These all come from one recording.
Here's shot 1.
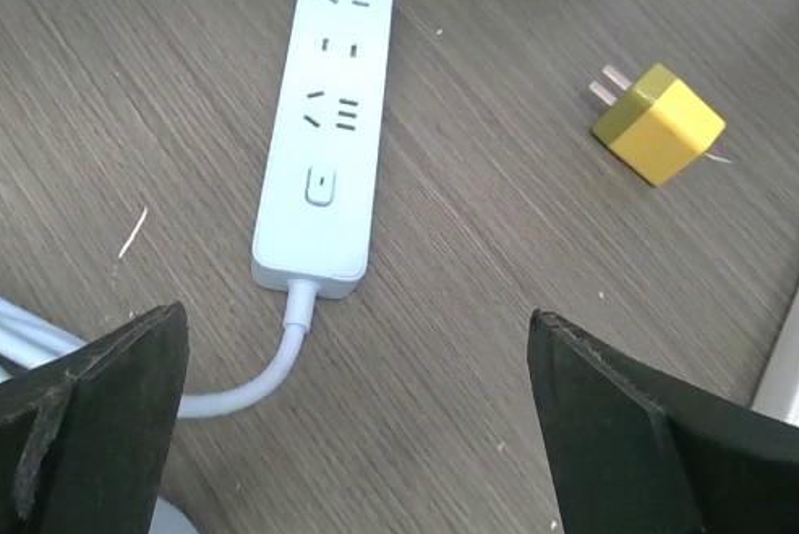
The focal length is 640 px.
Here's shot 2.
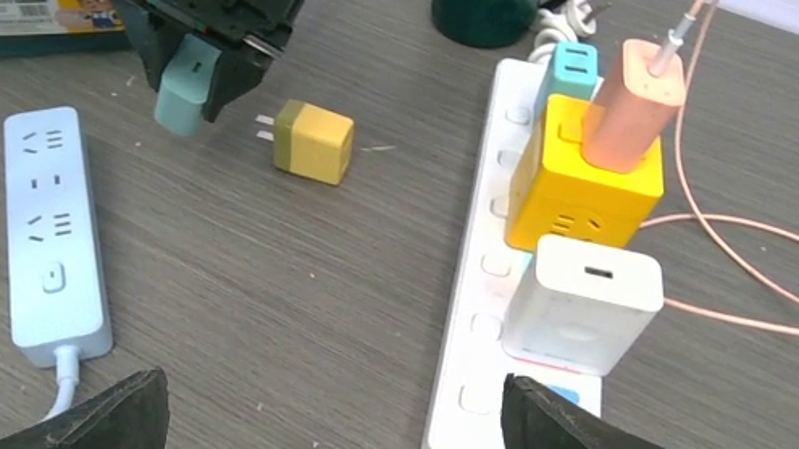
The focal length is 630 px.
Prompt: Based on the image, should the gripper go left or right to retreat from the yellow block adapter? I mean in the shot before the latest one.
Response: Left

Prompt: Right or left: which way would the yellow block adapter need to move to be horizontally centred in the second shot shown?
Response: Left

